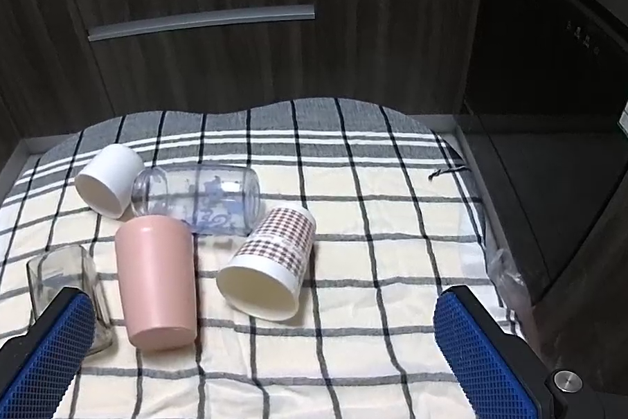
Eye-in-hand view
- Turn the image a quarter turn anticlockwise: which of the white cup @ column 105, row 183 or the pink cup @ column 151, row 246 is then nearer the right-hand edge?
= the pink cup
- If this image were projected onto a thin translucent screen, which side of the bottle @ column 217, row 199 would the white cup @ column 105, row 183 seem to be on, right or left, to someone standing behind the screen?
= right
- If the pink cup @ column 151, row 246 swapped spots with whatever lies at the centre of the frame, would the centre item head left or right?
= left
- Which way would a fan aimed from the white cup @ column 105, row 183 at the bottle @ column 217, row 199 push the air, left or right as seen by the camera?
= right
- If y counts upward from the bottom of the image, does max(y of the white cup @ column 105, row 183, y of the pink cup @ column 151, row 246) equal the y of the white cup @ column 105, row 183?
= yes
